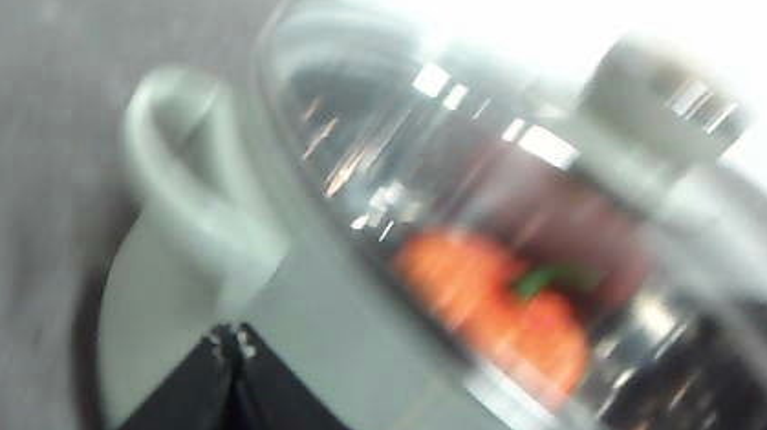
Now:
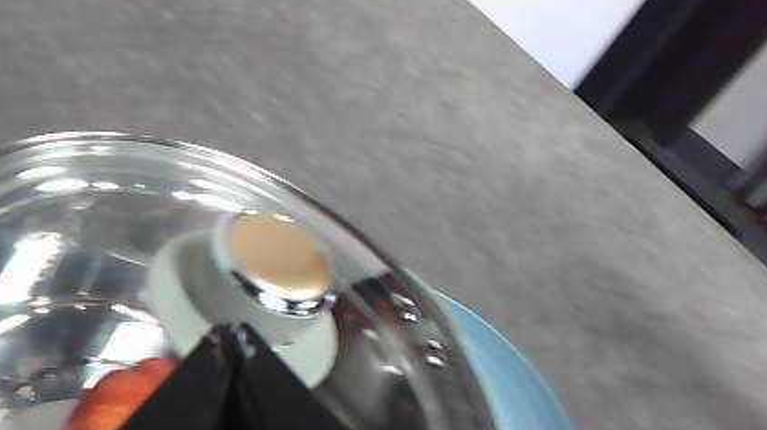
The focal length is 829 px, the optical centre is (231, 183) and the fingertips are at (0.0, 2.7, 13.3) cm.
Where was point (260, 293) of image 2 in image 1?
[670, 100]
